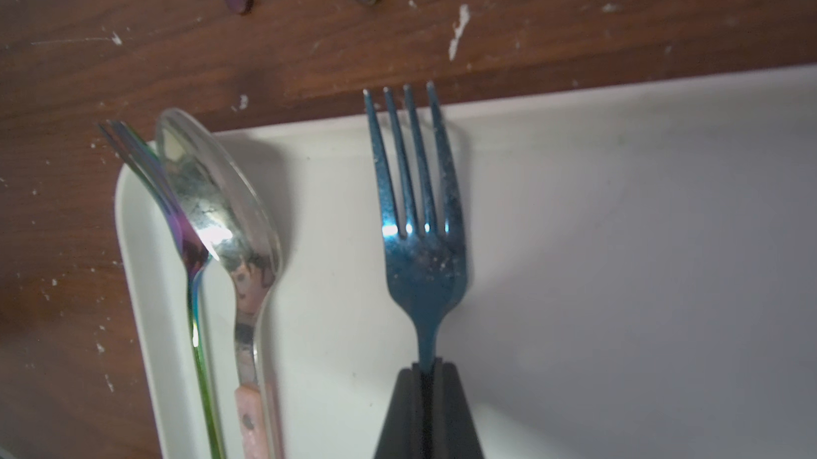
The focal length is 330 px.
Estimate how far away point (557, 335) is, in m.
0.089
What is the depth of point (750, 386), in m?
0.074
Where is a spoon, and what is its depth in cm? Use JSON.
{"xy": [221, 205], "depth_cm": 10.5}
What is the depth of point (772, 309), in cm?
7.1
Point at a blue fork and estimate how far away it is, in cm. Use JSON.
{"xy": [426, 265], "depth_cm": 9.1}
